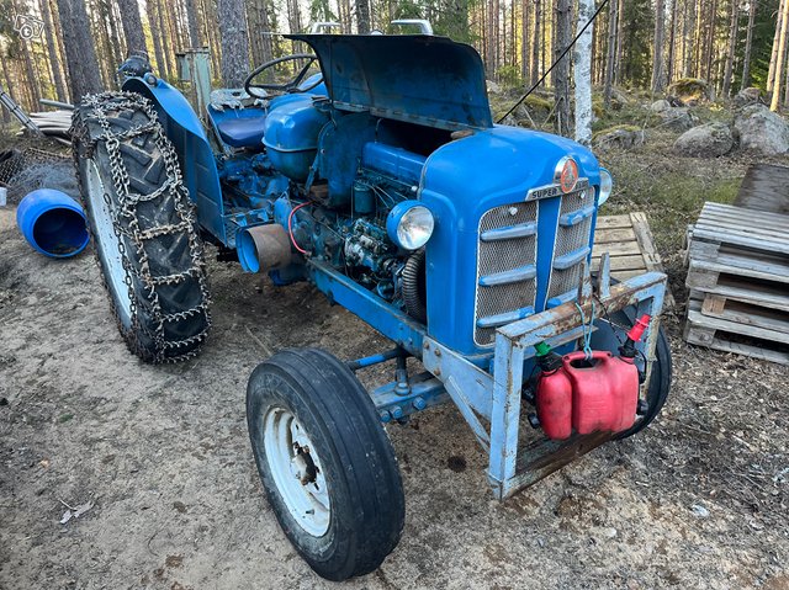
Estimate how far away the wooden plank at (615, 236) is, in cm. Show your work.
Endpoints: (594, 237), (635, 235)
Real size ≈ 30.5 cm
Size in the image = √((635 - 594)² + (237 - 235)²) = 41 px
Focal length ≈ 600 px
Distance from the camera = focal length × real size / size in the image = 600 × 30.5 / 41 = 446.3 cm
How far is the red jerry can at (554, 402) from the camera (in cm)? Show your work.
Endpoints: (560, 366), (559, 440)
Real size ≈ 25.2 cm
Size in the image = √((560 - 559)² + (440 - 366)²) = 74 px
Distance from the camera = focal length × real size / size in the image = 600 × 25.2 / 74 = 204.3 cm
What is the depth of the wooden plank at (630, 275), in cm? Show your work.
Endpoints: (611, 278), (644, 271)
Real size ≈ 23.2 cm
Size in the image = √((644 - 611)² + (278 - 271)²) = 34 px
Distance from the camera = focal length × real size / size in the image = 600 × 23.2 / 34 = 409.4 cm
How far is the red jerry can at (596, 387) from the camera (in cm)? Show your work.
Endpoints: (602, 351), (602, 432)
Real size ≈ 27.9 cm
Size in the image = 432 - 351 = 81 px
Distance from the camera = focal length × real size / size in the image = 600 × 27.9 / 81 = 206.7 cm
